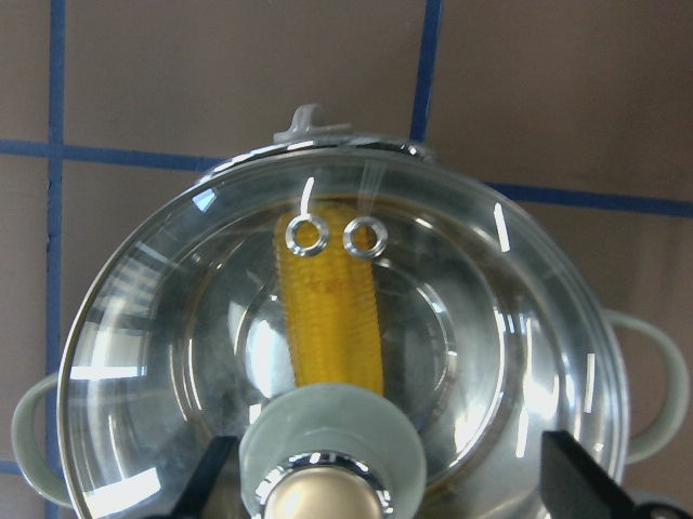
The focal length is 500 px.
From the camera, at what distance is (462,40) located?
0.311m

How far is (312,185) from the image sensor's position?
210 mm

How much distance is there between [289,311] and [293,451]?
96mm

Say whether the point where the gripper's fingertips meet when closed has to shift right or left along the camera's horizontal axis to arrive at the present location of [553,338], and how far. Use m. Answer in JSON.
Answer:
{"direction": "right", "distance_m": 0.077}

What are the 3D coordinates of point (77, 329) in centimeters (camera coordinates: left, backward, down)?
(11.5, -20.9, 3.1)

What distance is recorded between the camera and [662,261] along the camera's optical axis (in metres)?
0.328

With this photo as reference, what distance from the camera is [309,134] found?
0.220 metres

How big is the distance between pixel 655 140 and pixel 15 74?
1.365 ft

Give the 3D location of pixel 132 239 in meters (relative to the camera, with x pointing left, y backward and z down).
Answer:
(0.090, -0.203, -0.007)

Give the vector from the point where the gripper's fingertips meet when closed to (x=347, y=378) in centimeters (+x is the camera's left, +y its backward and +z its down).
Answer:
(1.4, -8.8, 0.1)

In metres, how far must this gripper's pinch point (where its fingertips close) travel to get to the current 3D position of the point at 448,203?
0.099

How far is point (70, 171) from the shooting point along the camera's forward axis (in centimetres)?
33.6

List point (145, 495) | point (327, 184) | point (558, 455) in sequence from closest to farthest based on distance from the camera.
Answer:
point (558, 455)
point (327, 184)
point (145, 495)

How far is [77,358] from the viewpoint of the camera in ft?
0.691

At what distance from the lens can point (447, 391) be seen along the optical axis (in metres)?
0.300

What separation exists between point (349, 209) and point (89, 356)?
129 mm

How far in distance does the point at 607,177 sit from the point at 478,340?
139mm

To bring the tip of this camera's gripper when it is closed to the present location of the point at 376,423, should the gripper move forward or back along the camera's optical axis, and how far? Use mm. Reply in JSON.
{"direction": "forward", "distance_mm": 19}

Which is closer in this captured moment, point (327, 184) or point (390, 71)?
point (327, 184)

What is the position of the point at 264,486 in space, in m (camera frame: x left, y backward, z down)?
(0.028, -0.161, 0.074)

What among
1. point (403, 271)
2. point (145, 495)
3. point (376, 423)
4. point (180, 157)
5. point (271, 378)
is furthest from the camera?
point (180, 157)

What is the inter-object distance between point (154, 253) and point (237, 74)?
160 millimetres

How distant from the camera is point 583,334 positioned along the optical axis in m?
0.207

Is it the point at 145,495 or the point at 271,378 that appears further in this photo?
the point at 271,378

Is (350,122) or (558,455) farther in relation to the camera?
(350,122)

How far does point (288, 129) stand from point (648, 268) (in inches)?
9.94

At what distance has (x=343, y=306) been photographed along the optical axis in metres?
0.243
